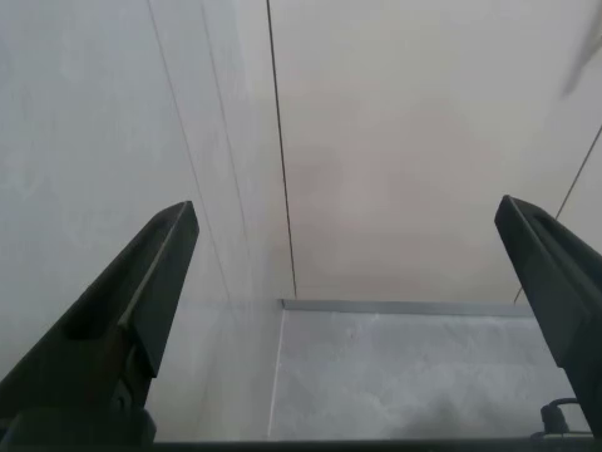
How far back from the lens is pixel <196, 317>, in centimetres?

Approx. 34.9 centimetres.

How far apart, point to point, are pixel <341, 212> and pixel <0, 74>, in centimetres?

Approx. 46.7 centimetres.

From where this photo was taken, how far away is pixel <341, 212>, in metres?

Approx. 0.592 metres.

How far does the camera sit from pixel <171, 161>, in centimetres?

Approx. 29.3 centimetres.

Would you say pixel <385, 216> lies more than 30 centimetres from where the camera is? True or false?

True.

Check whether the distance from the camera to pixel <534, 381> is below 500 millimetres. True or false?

False.

